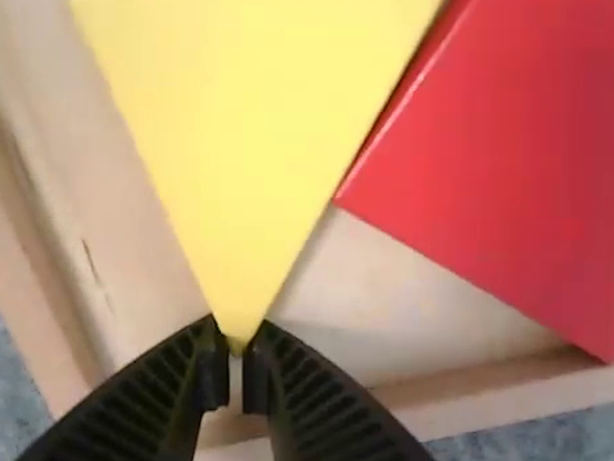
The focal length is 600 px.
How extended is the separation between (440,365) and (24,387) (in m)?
0.09

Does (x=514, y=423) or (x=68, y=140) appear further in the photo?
(x=514, y=423)

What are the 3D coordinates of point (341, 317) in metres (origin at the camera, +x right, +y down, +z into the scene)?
(0.007, 0.018, 0.127)

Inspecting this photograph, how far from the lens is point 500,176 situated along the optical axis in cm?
11.4

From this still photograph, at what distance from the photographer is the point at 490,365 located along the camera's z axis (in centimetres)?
13.5

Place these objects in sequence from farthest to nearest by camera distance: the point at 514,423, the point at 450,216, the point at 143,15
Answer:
the point at 514,423 → the point at 450,216 → the point at 143,15

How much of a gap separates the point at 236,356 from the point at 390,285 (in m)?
0.04

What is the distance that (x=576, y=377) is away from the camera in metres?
0.13

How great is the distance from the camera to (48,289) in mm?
112

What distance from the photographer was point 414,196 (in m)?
0.11

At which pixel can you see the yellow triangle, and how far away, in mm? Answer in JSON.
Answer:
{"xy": [264, 95], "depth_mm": 103}

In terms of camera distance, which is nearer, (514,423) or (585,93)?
(585,93)

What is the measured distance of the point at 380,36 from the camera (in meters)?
0.10

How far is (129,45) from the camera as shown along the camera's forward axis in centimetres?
9.7

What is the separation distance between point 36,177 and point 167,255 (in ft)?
0.09

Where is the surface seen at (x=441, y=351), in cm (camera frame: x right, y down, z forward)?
(2.9, 2.6, 13.3)

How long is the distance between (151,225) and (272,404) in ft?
0.13

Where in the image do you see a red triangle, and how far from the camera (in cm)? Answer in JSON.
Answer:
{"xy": [517, 160], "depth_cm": 11.4}

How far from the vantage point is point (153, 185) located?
110 mm
